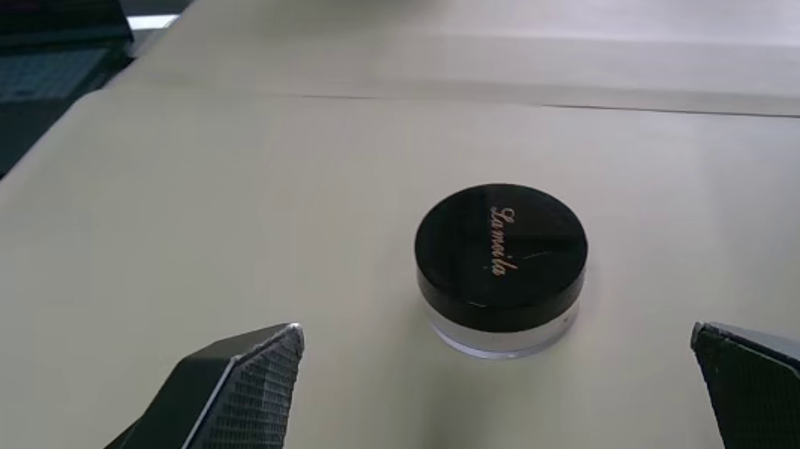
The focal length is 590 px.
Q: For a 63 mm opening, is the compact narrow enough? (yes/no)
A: yes
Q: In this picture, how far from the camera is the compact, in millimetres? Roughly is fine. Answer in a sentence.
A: From where the picture was taken, the compact is about 176 mm away.
